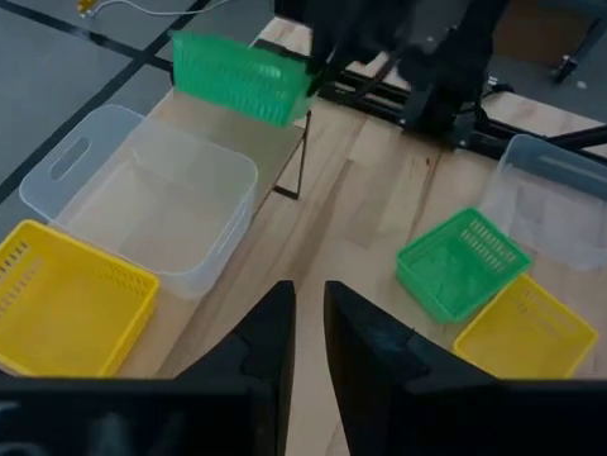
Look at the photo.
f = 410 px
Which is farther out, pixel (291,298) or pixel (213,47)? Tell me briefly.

I'd go with pixel (213,47).

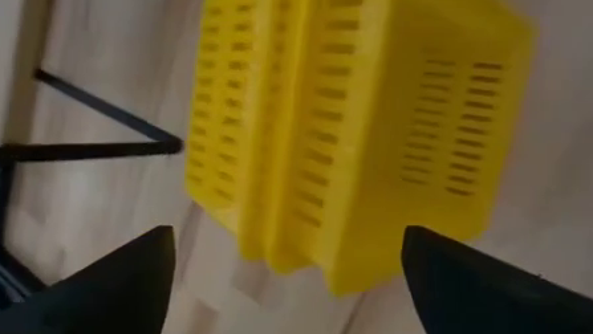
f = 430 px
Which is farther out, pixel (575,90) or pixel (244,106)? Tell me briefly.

I'd go with pixel (575,90).

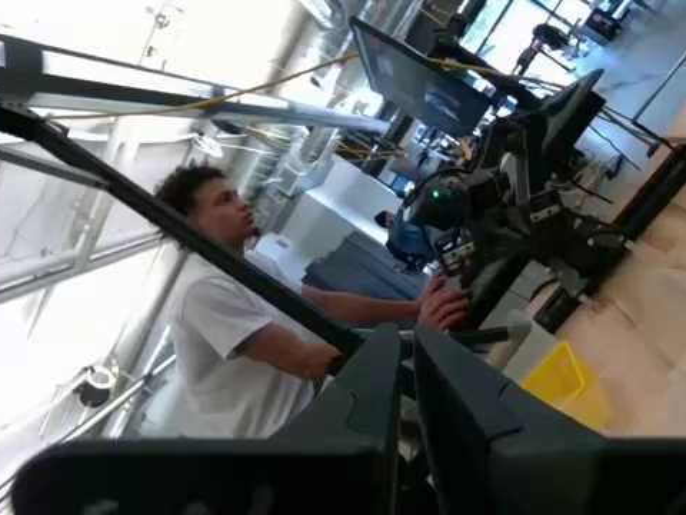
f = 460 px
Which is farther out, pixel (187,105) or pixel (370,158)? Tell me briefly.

I'd go with pixel (370,158).

